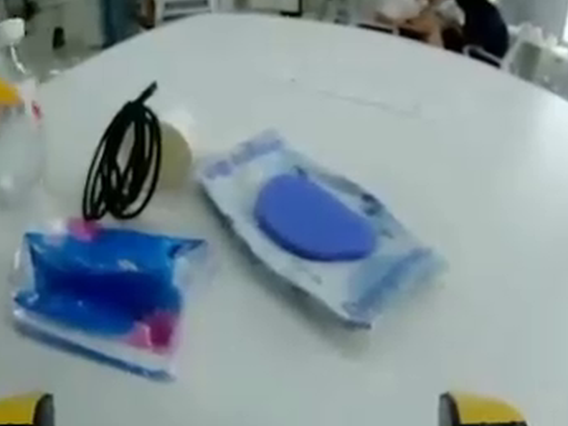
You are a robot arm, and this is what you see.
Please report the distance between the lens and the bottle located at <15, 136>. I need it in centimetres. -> The camera is 25.9 cm from the bottle located at <15, 136>.
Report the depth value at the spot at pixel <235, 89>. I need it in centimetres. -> 49.7 cm, roughly.
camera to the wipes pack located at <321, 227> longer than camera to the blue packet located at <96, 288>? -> Yes
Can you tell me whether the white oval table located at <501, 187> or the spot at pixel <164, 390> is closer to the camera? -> The spot at pixel <164, 390> is nearer.
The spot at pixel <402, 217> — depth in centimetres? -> 30.3 cm or so.
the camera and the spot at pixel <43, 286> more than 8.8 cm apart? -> Yes
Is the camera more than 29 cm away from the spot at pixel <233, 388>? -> No
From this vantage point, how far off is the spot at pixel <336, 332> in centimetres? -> 21.3 cm or so.
